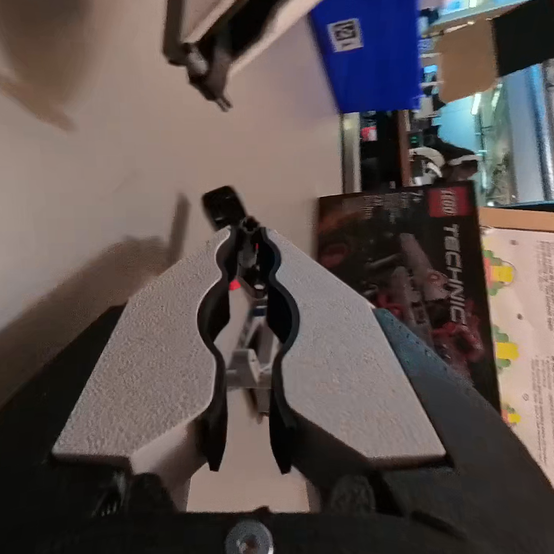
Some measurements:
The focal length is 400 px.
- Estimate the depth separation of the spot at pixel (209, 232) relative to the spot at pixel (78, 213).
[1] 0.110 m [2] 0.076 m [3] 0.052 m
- [2]
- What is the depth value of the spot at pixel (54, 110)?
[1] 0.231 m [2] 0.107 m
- [2]
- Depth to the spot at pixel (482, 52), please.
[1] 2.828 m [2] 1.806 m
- [2]
